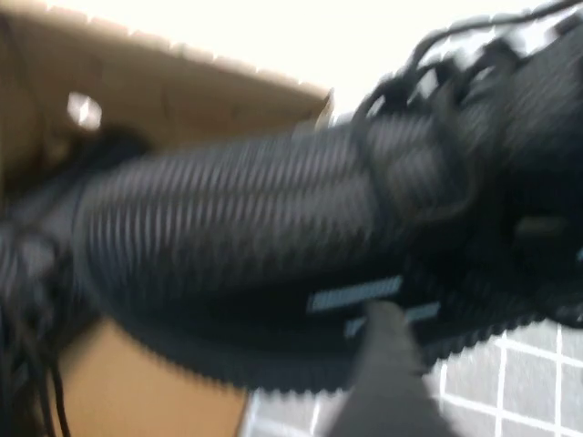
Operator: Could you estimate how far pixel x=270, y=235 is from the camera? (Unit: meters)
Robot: 0.133
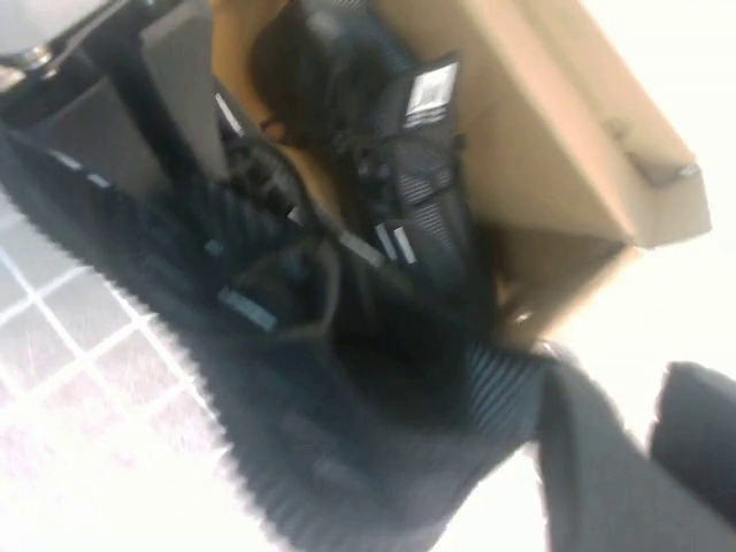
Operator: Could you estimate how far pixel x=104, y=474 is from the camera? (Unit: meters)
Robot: 0.415
